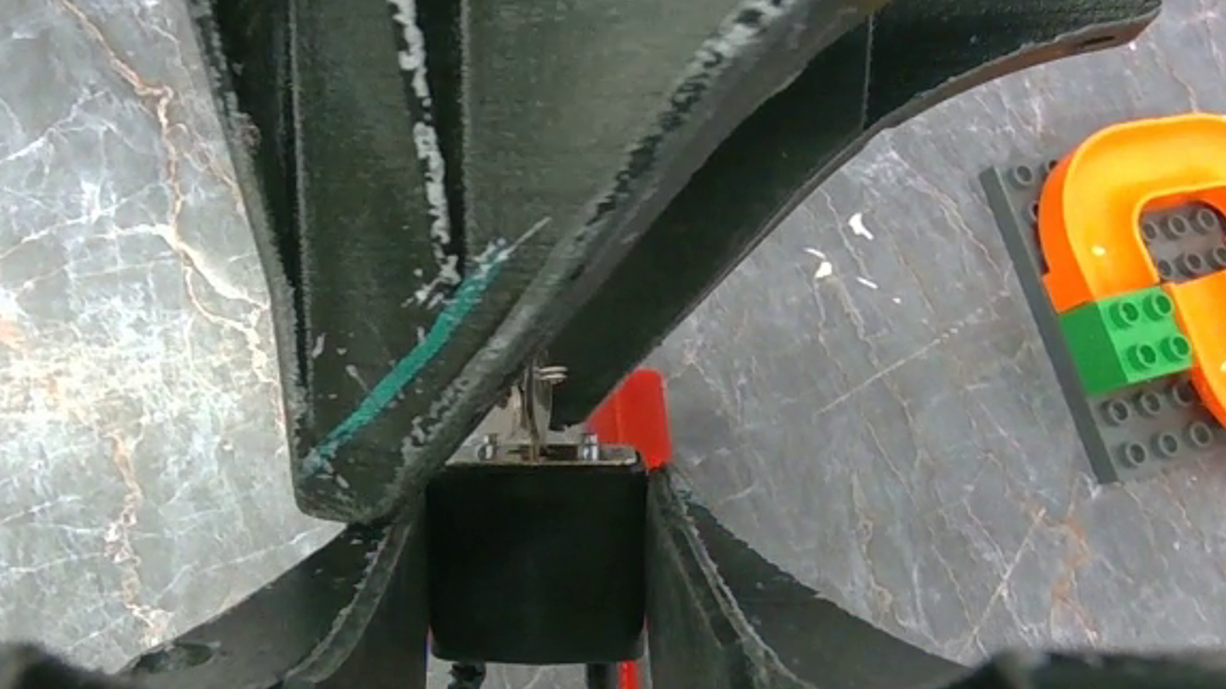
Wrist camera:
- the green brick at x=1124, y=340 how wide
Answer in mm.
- Approx. 37 mm.
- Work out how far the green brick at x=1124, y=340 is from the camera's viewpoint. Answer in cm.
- Approx. 32 cm.
